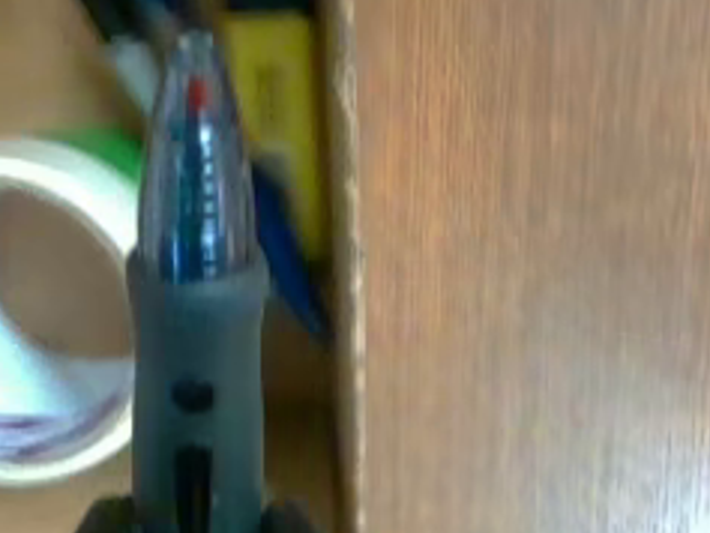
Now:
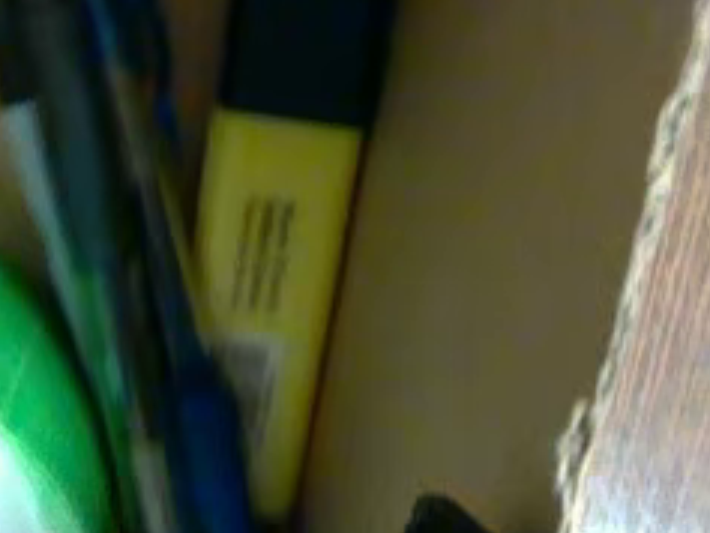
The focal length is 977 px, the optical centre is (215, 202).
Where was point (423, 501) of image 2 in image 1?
on the gripper
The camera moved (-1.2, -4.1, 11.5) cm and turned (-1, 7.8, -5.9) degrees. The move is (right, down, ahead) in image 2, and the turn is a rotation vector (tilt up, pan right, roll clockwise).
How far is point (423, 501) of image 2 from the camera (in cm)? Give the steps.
Match in image 1: it moves with the camera, so can't triangulate
Depth ≈ 9.0 cm
